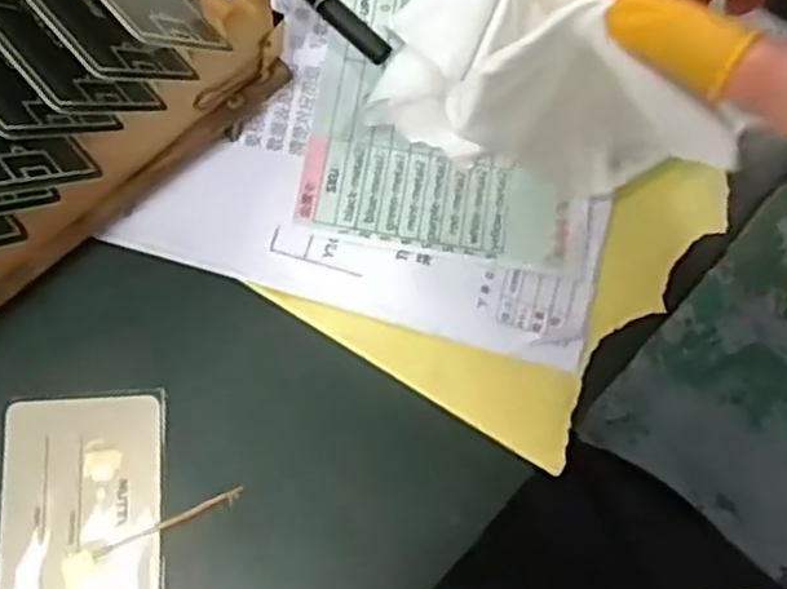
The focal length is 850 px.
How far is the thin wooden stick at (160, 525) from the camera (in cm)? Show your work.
Edge pixels: (91, 556), (242, 492)
True size ≈ 5.6 cm
Size in the image = √((242 − 91)² + (556 − 492)²) = 164 px
Distance = focal length × true size / size in the image = 850 × 5.6 / 164 = 29.0 cm
